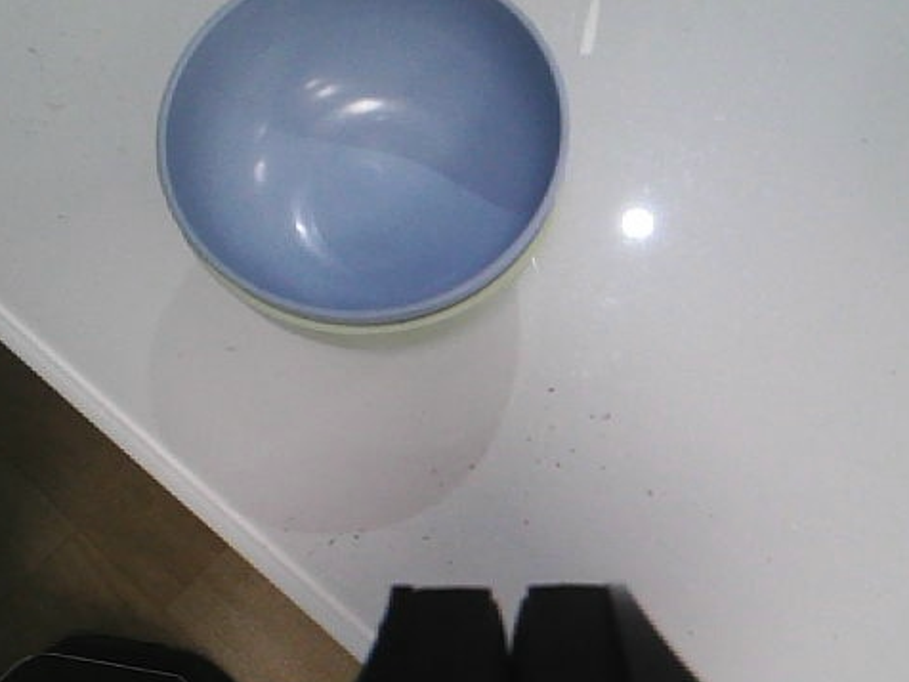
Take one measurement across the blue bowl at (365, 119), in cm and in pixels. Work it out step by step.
Actual span: about 13.2 cm
Edges: (159, 148), (564, 148)
Apparent span = 564 - 159 = 405 px
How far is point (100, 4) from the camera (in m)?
0.413
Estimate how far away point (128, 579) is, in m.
1.044
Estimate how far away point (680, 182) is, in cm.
39.0
